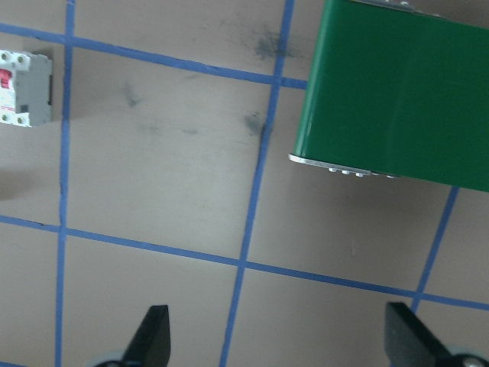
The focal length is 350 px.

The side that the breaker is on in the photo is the left.
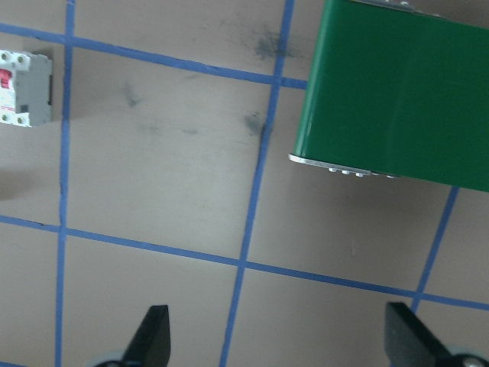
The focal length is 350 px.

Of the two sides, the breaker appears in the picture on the left.
